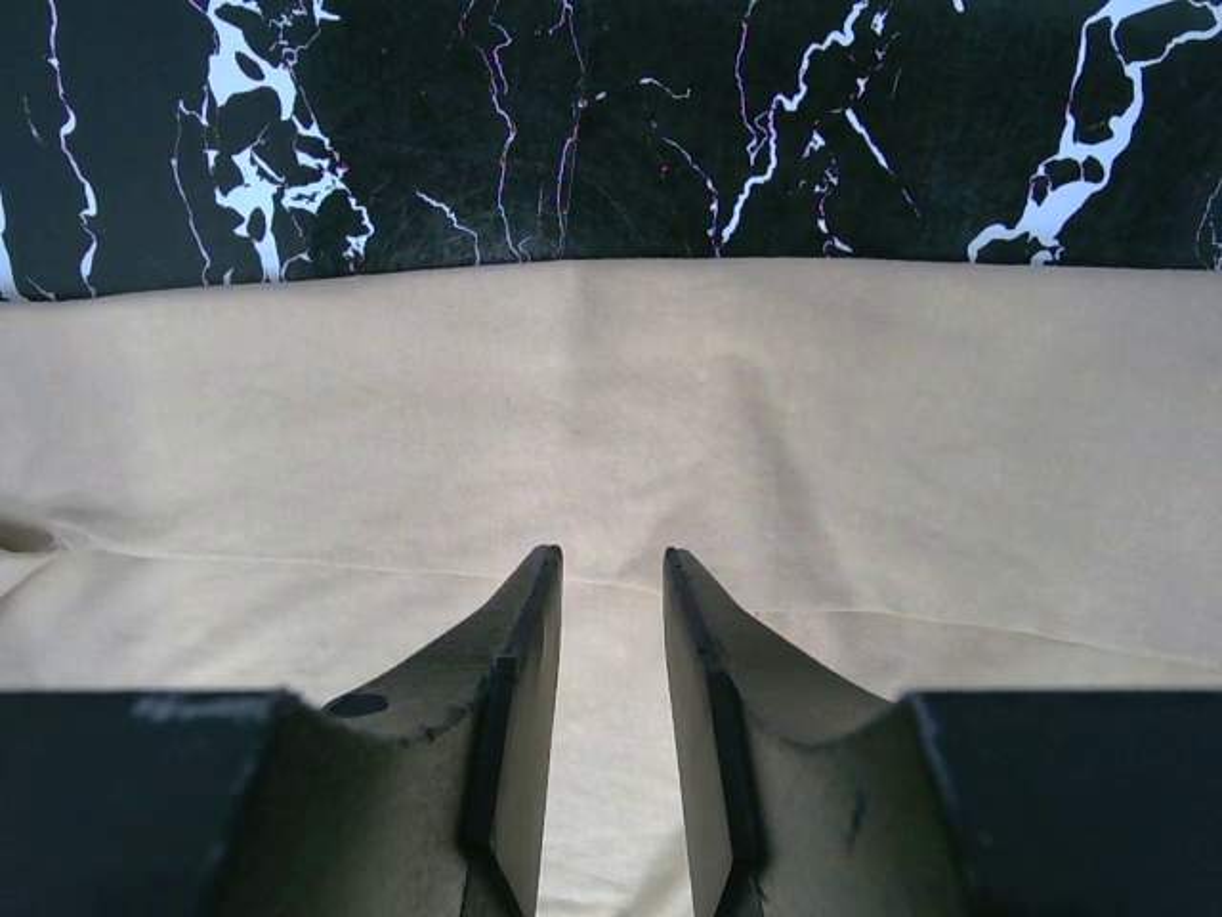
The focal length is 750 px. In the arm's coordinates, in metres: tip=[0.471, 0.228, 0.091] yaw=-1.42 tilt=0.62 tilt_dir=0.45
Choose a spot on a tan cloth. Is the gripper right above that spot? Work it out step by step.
Tan cloth: pixel (948, 472)
Where the gripper would land: (666, 461)
Error right in the picture ≈ 0.078 m
Error up in the picture ≈ 0.001 m
Picture right, in the arm's axes = (cos(yaw), sin(yaw)) = (cos(-1.42), sin(-1.42)) = (0.150, -0.989)
Picture up, in the arm's axes = (-sin(yaw), cos(yaw)) = (0.989, 0.150)
Move = error right × picture right + error up × picture up = 0.078 × (0.150, -0.989) + 0.001 × (0.989, 0.150) = (0.013, -0.077) m
New position = tip + move = (0.471, 0.228) + (0.013, -0.077) = (0.484, 0.151) m
Length of the move = √(0.013² + (-0.077)²) = 0.078 m
Lined up (within 0.02 m)? 0.078 ≥ 0.02, so no
